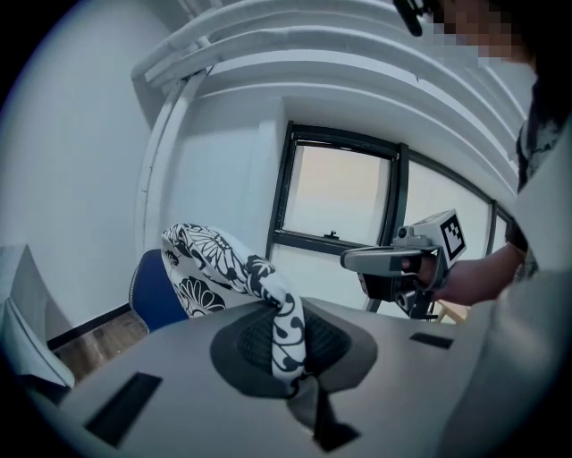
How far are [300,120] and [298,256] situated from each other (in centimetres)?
100.8

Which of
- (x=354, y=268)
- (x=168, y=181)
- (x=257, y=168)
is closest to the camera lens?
(x=354, y=268)

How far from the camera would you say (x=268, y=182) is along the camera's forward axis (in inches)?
29.96

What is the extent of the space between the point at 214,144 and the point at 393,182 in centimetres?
126.2

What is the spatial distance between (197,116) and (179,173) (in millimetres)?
460

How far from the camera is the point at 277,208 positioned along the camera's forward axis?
3.087 ft

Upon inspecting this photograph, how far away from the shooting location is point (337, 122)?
30.47 inches

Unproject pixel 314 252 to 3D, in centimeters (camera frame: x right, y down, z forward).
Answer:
(19.5, 16.7, 96.4)

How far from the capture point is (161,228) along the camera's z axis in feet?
2.72

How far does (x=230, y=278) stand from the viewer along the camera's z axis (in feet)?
0.32

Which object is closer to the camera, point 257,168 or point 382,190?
point 257,168

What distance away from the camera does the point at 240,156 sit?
2.283ft

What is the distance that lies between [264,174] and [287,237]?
0.45 meters

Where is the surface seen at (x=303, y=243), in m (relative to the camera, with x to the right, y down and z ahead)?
(0.112, 0.098, 0.930)

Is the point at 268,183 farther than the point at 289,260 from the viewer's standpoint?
No

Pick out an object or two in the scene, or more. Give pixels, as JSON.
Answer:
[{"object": "chair", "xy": [153, 294]}, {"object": "printed fabric", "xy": [210, 260]}]

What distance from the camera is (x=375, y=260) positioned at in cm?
15.9

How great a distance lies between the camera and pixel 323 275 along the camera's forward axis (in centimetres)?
96.3
